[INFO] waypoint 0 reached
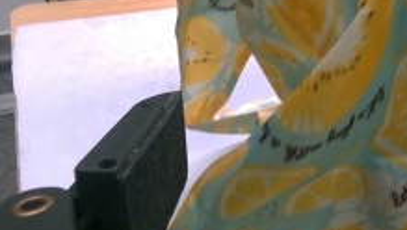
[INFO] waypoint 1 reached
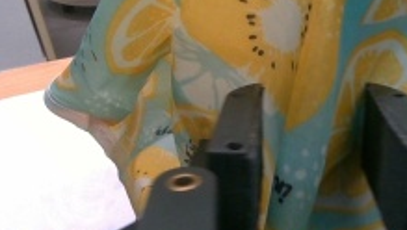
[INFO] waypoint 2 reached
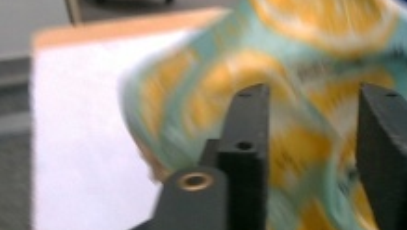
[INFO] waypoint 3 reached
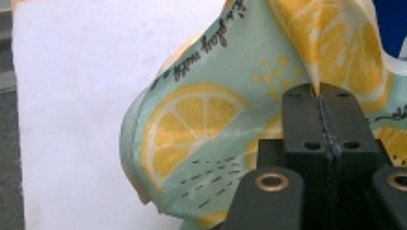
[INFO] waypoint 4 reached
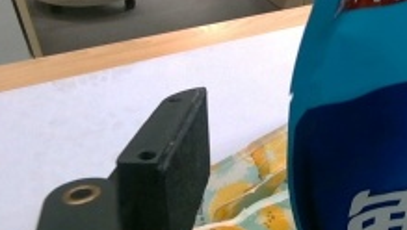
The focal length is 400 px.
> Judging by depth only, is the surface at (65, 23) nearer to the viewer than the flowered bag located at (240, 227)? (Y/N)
N
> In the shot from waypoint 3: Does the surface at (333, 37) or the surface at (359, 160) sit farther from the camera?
surface at (333, 37)
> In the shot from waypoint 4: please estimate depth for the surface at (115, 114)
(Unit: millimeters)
443
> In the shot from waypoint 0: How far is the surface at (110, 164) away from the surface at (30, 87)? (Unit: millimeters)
345
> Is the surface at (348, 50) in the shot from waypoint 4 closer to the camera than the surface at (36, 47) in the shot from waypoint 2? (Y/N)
Y
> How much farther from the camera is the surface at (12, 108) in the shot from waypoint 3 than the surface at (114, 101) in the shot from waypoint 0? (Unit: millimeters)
866
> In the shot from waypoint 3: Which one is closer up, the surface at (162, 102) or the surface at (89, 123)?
surface at (162, 102)
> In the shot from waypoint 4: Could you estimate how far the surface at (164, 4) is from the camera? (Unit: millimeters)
2076
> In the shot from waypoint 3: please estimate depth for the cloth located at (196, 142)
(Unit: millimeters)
123
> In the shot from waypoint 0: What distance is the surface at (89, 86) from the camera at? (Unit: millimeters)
396
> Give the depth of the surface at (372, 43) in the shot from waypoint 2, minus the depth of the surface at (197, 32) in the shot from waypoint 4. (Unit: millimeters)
-493
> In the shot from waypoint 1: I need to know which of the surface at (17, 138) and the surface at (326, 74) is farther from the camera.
surface at (17, 138)
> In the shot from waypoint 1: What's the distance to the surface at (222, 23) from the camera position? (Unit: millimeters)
104
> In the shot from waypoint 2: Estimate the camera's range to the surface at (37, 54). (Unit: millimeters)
501
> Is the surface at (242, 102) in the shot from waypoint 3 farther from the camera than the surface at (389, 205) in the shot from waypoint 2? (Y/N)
Y
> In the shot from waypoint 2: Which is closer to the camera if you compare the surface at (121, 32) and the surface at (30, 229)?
surface at (121, 32)
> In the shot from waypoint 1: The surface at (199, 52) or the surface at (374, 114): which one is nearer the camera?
surface at (374, 114)
